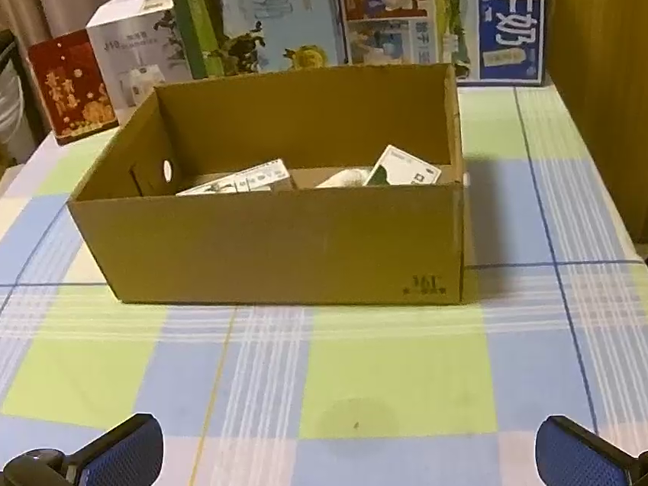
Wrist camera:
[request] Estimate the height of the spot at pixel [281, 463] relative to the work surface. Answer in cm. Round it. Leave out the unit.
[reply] 0
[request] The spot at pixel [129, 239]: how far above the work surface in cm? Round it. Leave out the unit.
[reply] 8
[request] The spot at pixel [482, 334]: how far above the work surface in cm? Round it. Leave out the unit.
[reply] 0
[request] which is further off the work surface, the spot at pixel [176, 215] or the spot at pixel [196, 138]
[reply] spot at pixel [176, 215]
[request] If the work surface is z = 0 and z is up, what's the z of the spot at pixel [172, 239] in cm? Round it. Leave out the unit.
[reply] 8
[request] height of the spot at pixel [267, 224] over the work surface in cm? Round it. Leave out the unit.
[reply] 10
